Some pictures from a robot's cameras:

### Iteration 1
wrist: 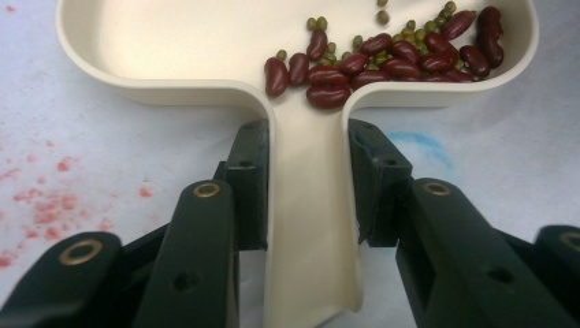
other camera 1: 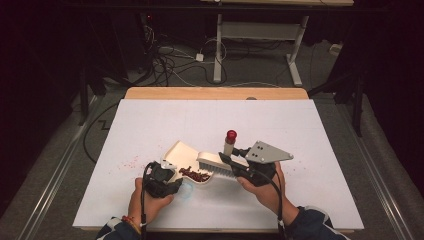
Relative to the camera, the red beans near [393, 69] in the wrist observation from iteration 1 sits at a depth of 0.111 meters.
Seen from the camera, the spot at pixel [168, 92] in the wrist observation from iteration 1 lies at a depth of 0.094 meters.

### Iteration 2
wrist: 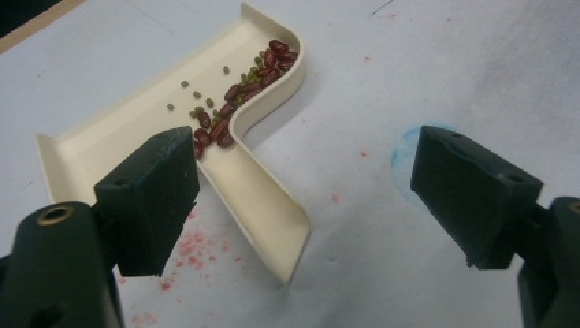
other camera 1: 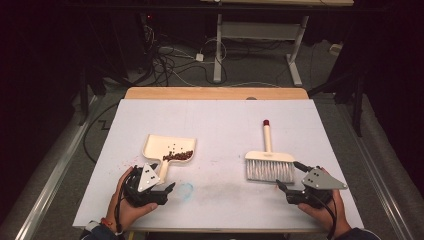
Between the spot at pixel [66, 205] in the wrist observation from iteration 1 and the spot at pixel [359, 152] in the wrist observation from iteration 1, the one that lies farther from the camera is the spot at pixel [66, 205] in the wrist observation from iteration 1.
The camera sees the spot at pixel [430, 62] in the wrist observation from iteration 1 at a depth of 0.111 meters.
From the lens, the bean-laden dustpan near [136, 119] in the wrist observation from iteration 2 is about 0.212 meters away.
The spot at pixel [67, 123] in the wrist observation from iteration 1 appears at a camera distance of 0.117 meters.
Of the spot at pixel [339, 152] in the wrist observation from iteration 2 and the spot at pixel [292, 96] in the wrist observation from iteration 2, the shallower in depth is the spot at pixel [339, 152] in the wrist observation from iteration 2.
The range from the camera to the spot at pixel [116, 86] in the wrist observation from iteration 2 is 0.238 meters.
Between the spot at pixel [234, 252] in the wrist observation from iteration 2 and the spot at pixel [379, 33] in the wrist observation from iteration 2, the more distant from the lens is the spot at pixel [379, 33] in the wrist observation from iteration 2.
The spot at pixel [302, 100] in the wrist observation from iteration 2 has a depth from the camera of 0.186 meters.
